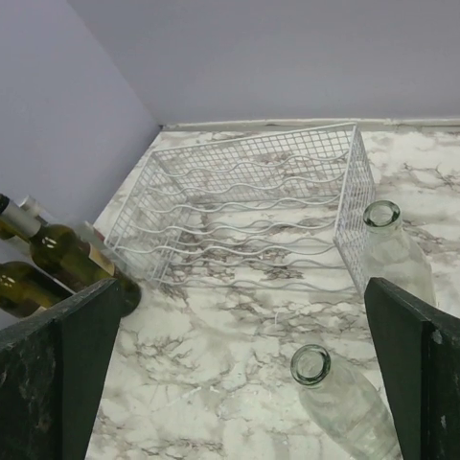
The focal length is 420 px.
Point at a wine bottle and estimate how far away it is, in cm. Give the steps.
Location: (67, 258)
Edge pixels: (48, 272), (77, 234)
Apparent size = √((77 − 48)² + (272 − 234)²) = 48 px
Actual size ≈ 7.0 cm
Distance from the camera = focal length × actual size / apparent size = 420 × 7.0 / 48 = 61.2 cm
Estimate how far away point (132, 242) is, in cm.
85.3
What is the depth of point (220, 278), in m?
0.706
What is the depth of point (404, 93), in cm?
73.2
